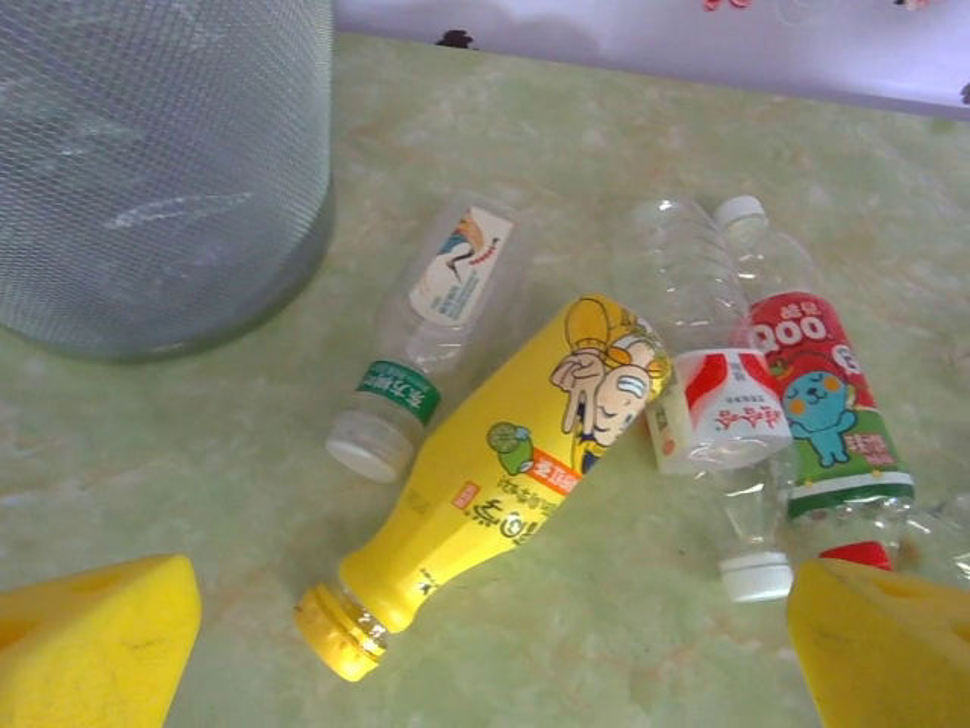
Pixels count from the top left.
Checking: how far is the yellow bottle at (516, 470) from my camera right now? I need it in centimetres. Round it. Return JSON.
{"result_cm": 26}

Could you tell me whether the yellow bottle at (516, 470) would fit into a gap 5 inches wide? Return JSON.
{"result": true}

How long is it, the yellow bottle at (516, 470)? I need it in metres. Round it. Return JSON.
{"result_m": 0.21}

